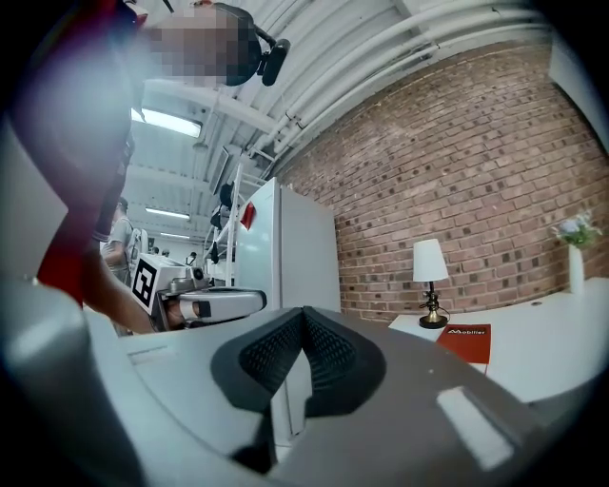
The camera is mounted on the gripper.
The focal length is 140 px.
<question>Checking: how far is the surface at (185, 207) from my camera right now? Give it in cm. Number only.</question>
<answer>350.2</answer>
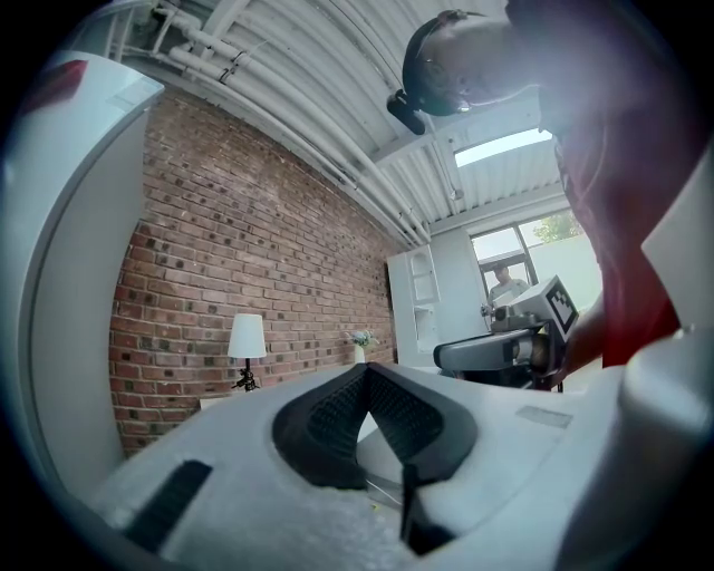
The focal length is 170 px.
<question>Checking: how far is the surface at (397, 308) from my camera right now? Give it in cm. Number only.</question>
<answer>186.3</answer>
